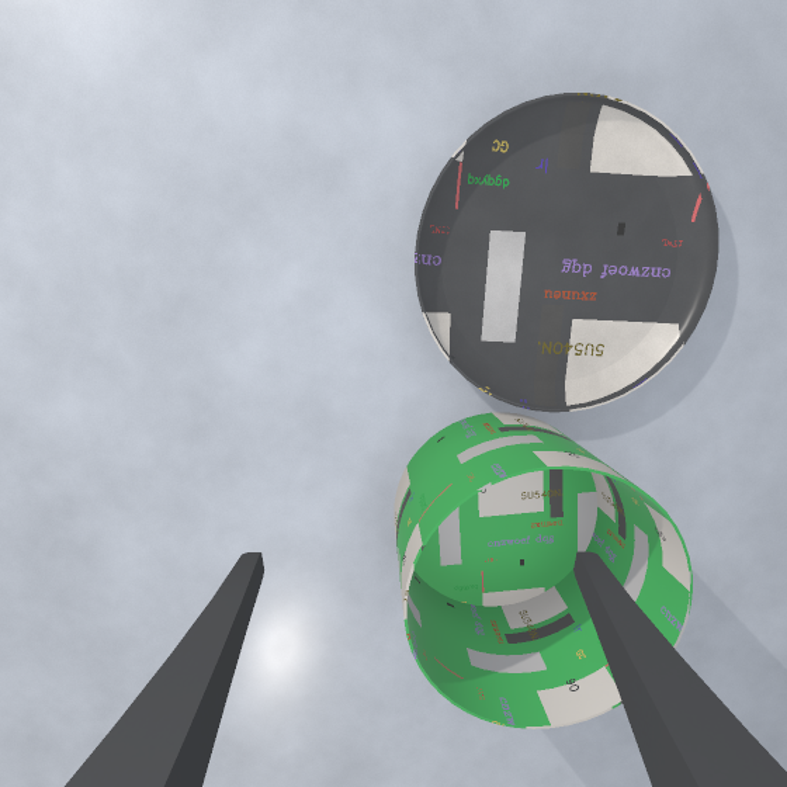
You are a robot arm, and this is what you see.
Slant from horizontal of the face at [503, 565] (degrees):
0 deg
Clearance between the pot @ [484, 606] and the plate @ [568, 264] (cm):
0.6 cm
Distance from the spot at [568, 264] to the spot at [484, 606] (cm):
22.1 cm
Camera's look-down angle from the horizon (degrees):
78 deg
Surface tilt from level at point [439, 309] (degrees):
21 deg
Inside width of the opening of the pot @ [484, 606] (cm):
12.9 cm
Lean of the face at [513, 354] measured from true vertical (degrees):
90 deg
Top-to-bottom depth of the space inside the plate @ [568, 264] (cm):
1.1 cm
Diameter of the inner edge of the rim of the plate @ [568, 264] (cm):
16.9 cm
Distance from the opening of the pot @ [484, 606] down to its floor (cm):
9.1 cm
